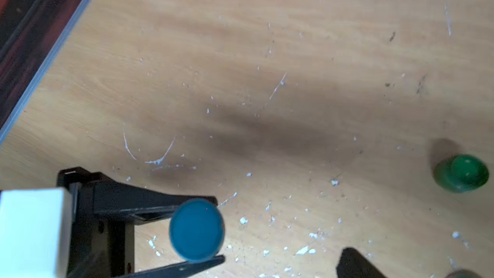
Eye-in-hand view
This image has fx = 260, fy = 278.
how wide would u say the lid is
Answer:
1.3 inches
